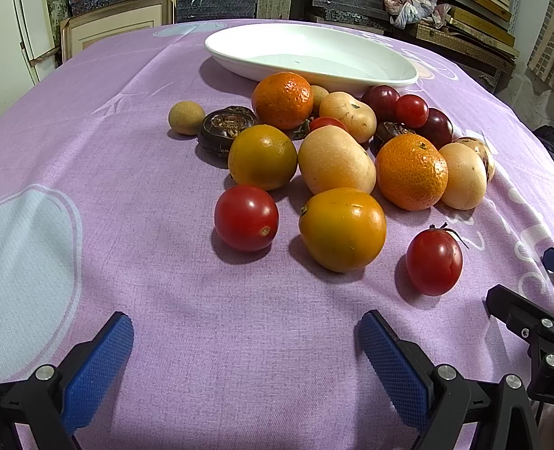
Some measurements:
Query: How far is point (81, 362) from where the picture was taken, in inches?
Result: 2.4 inches
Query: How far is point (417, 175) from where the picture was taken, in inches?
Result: 5.4 inches
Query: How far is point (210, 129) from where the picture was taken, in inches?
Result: 6.6 inches
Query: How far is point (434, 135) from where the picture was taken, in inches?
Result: 7.6 inches
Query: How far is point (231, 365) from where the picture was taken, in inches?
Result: 4.0 inches
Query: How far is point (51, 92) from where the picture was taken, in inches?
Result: 10.9 inches
